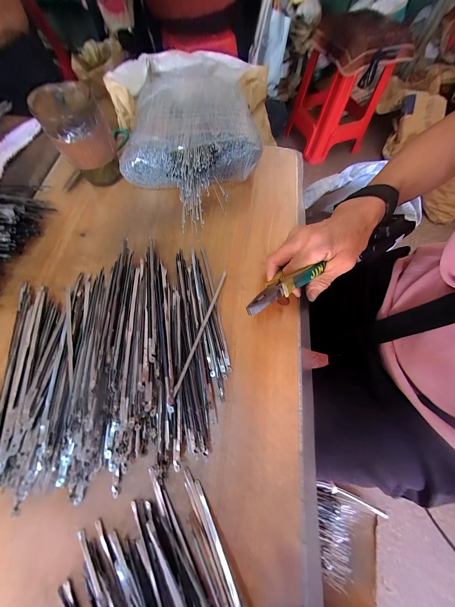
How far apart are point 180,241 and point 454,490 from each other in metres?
0.487

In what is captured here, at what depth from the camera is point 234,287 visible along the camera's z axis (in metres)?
0.287

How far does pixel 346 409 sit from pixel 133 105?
687 millimetres

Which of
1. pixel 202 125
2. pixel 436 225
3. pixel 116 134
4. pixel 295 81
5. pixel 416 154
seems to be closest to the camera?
pixel 416 154

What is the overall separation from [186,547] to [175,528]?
0.058 ft

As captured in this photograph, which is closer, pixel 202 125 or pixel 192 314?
pixel 192 314

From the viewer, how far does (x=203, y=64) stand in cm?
42.5

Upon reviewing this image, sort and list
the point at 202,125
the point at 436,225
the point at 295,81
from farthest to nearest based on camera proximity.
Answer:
the point at 295,81, the point at 436,225, the point at 202,125

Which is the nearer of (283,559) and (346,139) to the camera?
(283,559)

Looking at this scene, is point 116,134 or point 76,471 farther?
point 116,134

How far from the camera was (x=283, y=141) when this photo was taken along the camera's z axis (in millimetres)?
1508

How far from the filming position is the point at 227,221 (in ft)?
1.082

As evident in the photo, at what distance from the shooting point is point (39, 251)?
1.015ft

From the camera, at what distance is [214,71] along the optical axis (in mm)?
432

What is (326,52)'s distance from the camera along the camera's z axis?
1.280 metres

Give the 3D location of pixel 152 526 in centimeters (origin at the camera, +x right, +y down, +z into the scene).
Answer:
(-7.2, 21.5, 18.7)

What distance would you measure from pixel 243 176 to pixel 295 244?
18.9 centimetres

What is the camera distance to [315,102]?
161.8cm

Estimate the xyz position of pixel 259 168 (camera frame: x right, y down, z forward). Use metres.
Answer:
(0.071, -0.300, 0.431)

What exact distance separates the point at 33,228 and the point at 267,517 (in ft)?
1.628

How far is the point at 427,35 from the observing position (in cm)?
142.6

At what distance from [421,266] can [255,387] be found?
31.2cm

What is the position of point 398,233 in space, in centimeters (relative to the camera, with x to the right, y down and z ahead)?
(23.3, -9.6, 26.5)
